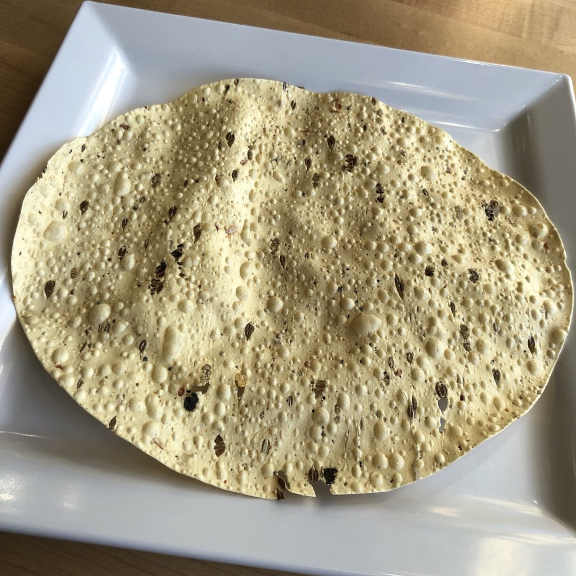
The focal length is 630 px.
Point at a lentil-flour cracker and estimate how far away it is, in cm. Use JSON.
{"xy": [290, 288], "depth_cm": 22.3}
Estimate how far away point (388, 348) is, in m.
0.21
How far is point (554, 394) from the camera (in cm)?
23.4
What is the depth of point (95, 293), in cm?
21.8
